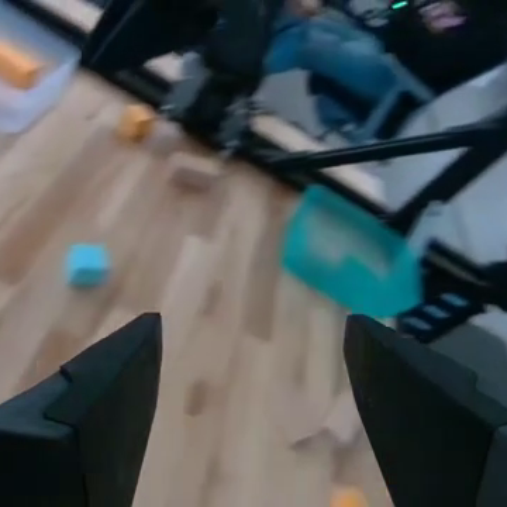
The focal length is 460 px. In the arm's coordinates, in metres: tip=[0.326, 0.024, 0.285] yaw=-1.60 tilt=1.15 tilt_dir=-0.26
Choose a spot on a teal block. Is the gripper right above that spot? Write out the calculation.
Teal block: at (86, 262)
Going straight down, the gripper lands: below the picture
Gap right in the picture ≈ -0.021 m
Gap up in the picture ≈ 0.230 m
Picture right, in the arm's axes = (cos(yaw), sin(yaw)) = (cos(-1.60), sin(-1.60)) = (-0.029, -1.000)
Picture up, in the arm's axes = (-sin(yaw), cos(yaw)) = (1.000, -0.029)
Move = gap right × picture right + gap up × picture up = -0.021 × (-0.029, -1.000) + 0.230 × (1.000, -0.029) = (0.231, 0.014) m
Goal = tip + move = (0.326, 0.024) + (0.231, 0.014) = (0.557, 0.038) m
Distance to move = √(0.231² + 0.014²) = 0.231 m
Lined up (within 0.02 m)? 0.231 ≥ 0.02, so no
